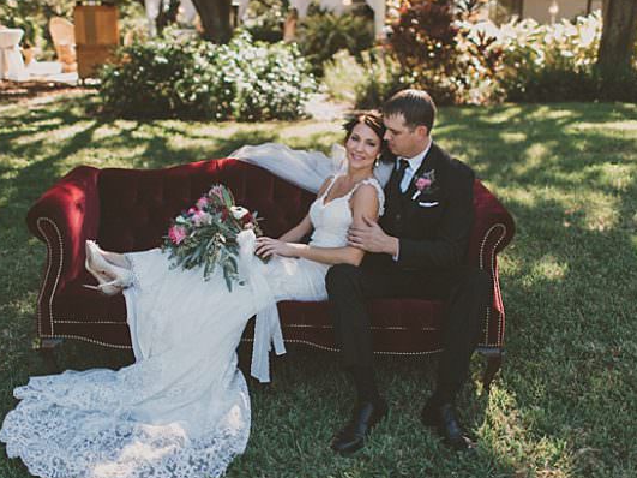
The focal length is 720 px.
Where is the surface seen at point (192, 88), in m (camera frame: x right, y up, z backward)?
(-1.85, 2.21, -10.46)

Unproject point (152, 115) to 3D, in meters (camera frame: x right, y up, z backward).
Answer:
(-2.50, 1.85, -10.75)

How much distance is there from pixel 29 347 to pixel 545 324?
123 inches

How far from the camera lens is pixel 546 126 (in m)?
9.83

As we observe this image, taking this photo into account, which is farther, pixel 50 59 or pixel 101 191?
pixel 50 59

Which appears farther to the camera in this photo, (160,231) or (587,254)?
(587,254)

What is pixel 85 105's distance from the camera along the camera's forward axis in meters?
12.0

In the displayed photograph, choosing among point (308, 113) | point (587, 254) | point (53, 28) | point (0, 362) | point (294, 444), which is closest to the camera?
point (294, 444)

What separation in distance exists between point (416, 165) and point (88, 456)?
212 centimetres

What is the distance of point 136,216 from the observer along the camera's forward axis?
4.52m

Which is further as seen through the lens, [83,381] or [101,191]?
[101,191]

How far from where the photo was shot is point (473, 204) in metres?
3.80

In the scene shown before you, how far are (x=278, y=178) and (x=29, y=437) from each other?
2167 mm

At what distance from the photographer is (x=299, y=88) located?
11045 millimetres

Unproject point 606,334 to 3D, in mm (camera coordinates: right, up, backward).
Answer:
(1731, -574, -4379)

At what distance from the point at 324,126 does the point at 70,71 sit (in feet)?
40.9

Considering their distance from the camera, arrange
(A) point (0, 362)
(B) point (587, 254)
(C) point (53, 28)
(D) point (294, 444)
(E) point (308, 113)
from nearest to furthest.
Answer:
1. (D) point (294, 444)
2. (A) point (0, 362)
3. (B) point (587, 254)
4. (E) point (308, 113)
5. (C) point (53, 28)

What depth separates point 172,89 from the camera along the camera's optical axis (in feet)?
35.0

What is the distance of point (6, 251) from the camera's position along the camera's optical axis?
5.69 m

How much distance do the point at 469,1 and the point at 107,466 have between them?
10.9 metres

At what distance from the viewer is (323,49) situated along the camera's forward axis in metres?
15.7

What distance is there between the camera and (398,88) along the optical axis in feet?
37.9

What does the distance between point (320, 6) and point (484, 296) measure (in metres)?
15.5
